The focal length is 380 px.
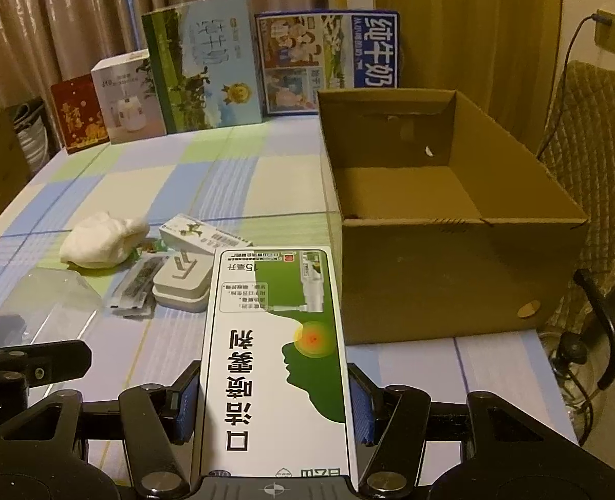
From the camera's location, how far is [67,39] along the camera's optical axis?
129.3cm

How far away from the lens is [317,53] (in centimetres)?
69.8

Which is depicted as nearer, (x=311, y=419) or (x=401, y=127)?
(x=311, y=419)

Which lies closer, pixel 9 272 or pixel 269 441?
pixel 269 441

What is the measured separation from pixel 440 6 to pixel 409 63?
0.534 ft

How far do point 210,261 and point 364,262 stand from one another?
0.19 metres

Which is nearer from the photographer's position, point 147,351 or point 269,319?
point 269,319

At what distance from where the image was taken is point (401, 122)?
0.54 m

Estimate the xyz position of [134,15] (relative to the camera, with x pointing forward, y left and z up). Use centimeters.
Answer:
(128.5, 69.4, 100.5)

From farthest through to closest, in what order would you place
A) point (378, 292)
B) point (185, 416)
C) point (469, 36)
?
1. point (469, 36)
2. point (378, 292)
3. point (185, 416)

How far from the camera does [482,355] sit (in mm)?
317

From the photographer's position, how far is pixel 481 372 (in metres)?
0.30

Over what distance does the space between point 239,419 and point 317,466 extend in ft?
0.09

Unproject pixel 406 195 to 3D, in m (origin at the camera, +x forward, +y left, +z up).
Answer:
(0.527, -0.140, 0.077)

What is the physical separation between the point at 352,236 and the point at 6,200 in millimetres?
1469

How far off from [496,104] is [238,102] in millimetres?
643

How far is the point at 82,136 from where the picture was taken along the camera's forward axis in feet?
2.39

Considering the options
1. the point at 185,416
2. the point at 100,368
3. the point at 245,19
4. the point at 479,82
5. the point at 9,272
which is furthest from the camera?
the point at 479,82

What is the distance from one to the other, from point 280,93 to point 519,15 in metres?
0.63

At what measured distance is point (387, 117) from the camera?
1.751 ft

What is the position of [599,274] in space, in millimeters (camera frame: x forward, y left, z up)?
(623, -602, -36)

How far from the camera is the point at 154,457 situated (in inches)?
2.37

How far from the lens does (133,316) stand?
37.1cm
